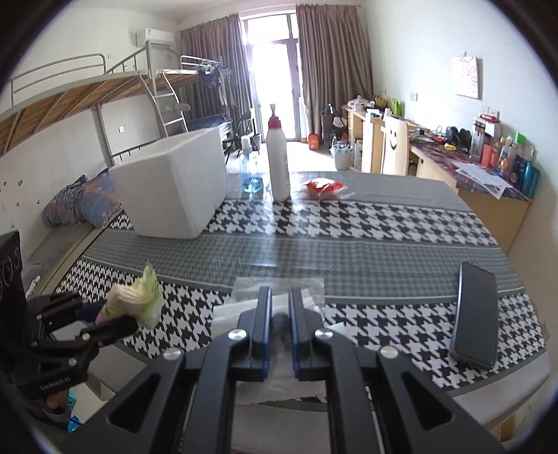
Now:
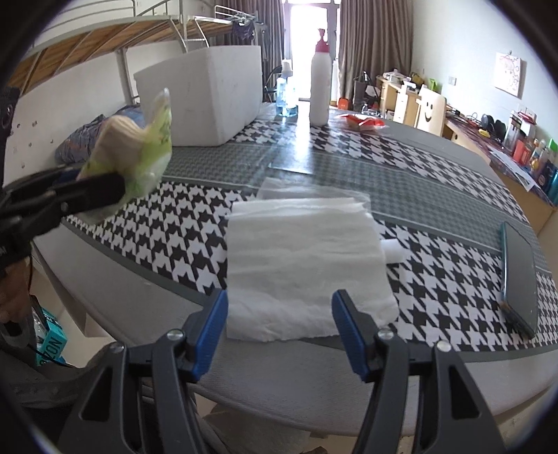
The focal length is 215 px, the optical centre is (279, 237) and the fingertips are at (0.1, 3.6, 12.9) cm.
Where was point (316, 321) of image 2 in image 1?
[276, 391]
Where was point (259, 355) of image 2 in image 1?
[243, 416]
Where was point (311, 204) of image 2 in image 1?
[273, 304]
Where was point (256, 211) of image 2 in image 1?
[231, 316]
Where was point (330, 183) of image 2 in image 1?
[290, 274]
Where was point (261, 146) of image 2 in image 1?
[230, 237]
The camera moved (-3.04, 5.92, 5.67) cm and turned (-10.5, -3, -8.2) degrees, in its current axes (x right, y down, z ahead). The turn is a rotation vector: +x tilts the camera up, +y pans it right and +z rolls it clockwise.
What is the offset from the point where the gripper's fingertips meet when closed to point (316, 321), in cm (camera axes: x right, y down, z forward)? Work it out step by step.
Match in image 1: (276, 391)
Lens distortion: too large to triangulate
Estimated depth ≈ 12.5 cm
Right of the camera ≈ 2.3 cm
Down from the camera ≈ 5.2 cm
From the fingertips = (right, down, depth) − fingertips = (2.3, 5.2, 12.5) − (0.1, 3.6, 12.9) = (2.2, 1.6, -0.4) cm
Between the fingers? maybe
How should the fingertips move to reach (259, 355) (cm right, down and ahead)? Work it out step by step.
Match in image 1: (243, 416)
Lens distortion: too large to triangulate
Estimated depth ≈ 11.4 cm
Right of the camera ≈ -1.2 cm
Down from the camera ≈ 7.0 cm
From the fingertips = (right, down, depth) − fingertips = (-1.2, 7.0, 11.4) − (0.1, 3.6, 12.9) = (-1.3, 3.4, -1.5) cm
Between the fingers? no
